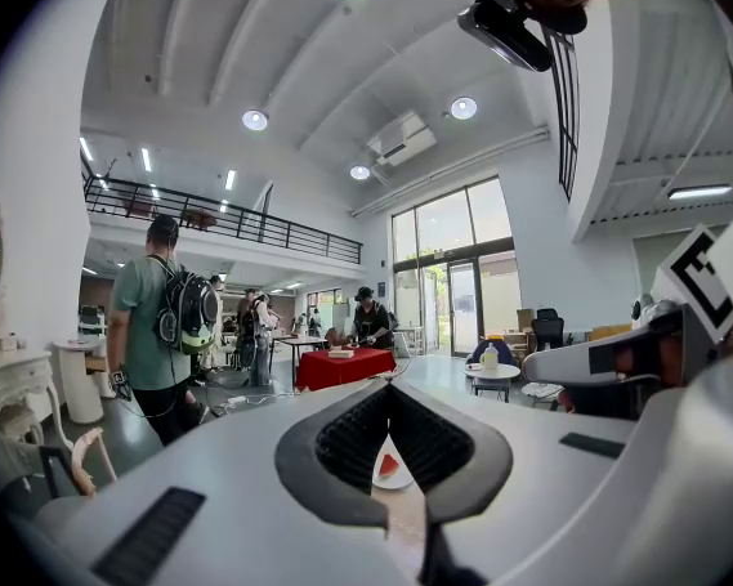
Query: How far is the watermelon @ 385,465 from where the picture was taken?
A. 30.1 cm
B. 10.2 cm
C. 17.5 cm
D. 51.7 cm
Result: D
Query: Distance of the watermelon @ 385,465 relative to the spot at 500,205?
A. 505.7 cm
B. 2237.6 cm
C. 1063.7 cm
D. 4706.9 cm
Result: A
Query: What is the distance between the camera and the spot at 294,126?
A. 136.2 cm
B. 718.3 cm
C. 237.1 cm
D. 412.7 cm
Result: D
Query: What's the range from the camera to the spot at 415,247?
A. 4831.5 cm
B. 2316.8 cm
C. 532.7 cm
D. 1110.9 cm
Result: C
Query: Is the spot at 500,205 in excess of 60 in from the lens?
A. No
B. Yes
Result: B
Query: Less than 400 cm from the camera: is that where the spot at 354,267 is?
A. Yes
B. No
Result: B
